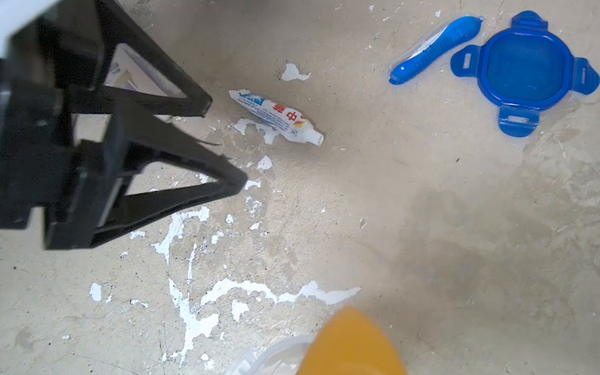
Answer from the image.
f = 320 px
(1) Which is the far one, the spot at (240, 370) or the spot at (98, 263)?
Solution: The spot at (98, 263), by depth.
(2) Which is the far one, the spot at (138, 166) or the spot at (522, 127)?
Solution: The spot at (522, 127), by depth.
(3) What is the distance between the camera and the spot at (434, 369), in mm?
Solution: Looks like 228 mm.
